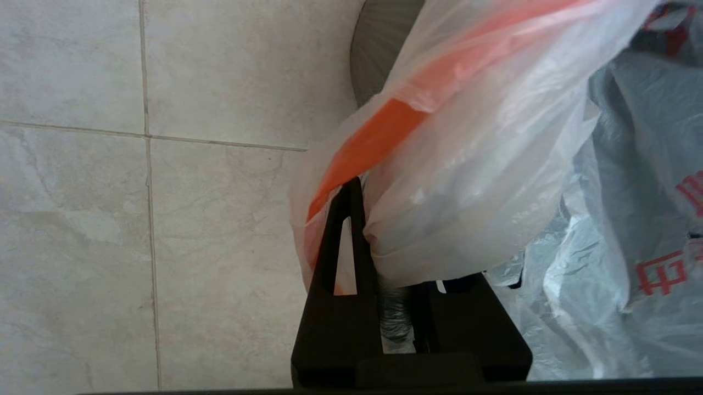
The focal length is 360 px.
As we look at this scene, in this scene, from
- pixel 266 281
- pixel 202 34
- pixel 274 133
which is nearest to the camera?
pixel 202 34

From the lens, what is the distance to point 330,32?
30.7 cm

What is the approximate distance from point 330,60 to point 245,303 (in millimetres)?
270

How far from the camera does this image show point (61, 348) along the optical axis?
0.356 m

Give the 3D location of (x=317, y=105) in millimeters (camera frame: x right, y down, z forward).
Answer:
(-31, -89, 328)

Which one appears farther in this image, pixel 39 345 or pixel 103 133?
pixel 39 345

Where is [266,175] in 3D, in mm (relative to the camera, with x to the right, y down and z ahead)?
(-80, -25, 340)

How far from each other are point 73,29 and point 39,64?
1.44 inches

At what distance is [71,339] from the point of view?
0.355 metres

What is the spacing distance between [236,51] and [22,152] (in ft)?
0.609

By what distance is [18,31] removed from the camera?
0.825 feet

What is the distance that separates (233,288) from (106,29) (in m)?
0.257

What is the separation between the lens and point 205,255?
35.5cm

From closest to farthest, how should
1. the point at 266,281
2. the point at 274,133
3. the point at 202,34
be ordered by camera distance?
the point at 202,34 < the point at 274,133 < the point at 266,281

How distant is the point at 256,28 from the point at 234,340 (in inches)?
13.17

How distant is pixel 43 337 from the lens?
346 millimetres

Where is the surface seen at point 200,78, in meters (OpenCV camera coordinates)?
(-0.124, -0.102, 0.293)

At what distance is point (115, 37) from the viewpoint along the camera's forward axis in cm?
26.7

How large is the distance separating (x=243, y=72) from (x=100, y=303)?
0.263m

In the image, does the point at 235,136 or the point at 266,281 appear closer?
the point at 235,136

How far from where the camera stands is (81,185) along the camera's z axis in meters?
0.299

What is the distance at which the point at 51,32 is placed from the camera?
0.256m
